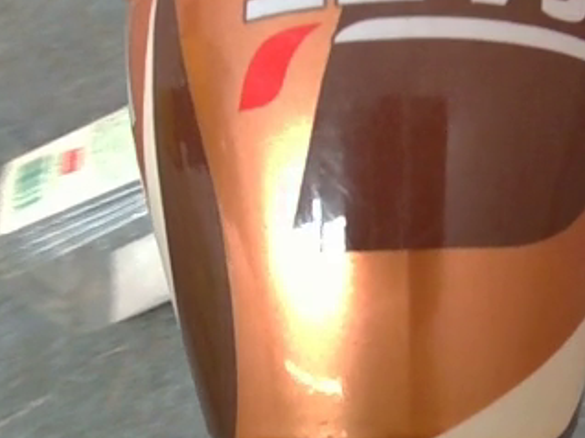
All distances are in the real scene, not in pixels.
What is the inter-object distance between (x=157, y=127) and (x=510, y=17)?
33 mm

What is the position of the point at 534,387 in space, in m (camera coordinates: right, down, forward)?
(0.021, 0.015, 0.060)

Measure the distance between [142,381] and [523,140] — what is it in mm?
242

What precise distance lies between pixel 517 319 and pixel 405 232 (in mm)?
12

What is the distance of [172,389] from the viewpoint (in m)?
0.269

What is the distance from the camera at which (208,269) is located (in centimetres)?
6.5

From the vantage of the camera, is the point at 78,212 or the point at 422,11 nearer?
the point at 422,11

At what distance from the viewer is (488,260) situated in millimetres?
59

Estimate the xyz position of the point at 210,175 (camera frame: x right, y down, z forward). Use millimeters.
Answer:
(-7, -4, 64)

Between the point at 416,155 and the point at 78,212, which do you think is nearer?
the point at 416,155

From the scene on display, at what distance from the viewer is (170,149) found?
67 mm

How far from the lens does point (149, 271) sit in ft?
0.981

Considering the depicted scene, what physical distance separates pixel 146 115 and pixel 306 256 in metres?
0.022

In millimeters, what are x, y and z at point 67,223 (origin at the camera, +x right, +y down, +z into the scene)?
(-73, 2, 252)

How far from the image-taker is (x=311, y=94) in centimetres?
6.0

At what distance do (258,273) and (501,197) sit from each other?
0.021 meters

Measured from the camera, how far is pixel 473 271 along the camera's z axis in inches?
2.30

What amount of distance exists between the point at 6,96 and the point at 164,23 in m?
0.443

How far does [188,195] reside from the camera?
6.6cm

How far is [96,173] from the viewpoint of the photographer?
0.815 ft

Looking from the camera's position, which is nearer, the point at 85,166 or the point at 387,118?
the point at 387,118
